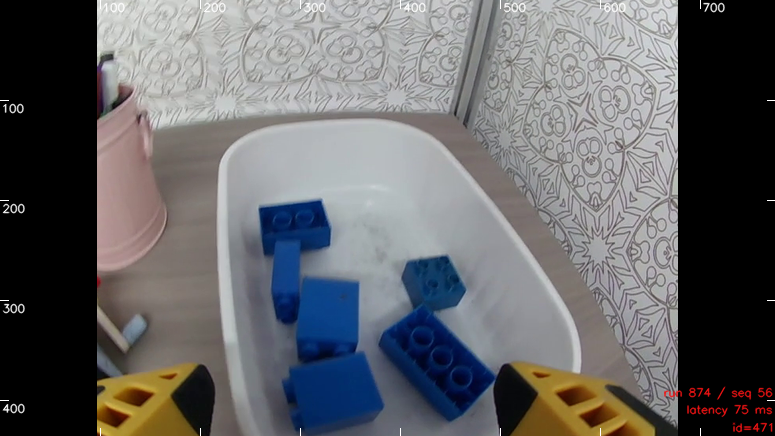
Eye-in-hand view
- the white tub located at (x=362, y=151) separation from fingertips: 206 mm
